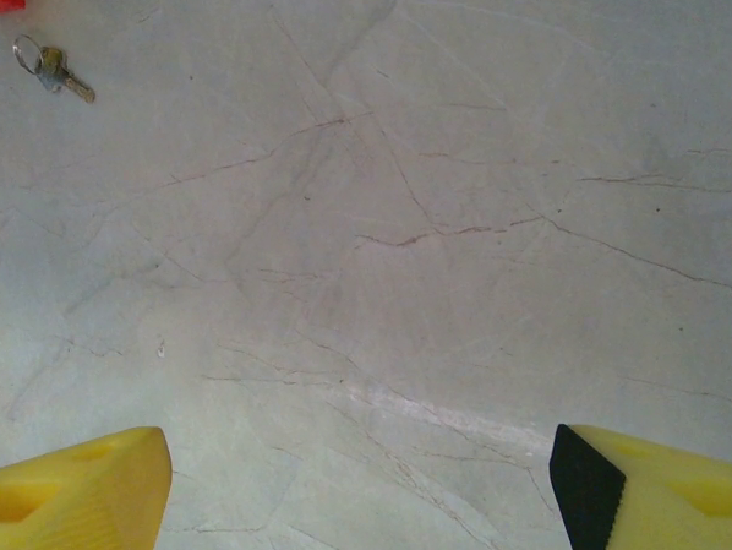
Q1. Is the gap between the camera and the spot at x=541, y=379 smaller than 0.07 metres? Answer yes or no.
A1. No.

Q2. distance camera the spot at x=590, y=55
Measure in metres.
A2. 0.141 metres.

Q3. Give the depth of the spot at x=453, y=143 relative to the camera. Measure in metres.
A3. 0.164 metres.

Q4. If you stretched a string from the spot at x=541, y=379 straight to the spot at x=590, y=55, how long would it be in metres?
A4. 0.101 metres.

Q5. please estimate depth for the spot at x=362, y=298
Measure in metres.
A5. 0.191 metres.

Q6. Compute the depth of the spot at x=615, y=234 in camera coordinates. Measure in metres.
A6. 0.145 metres.

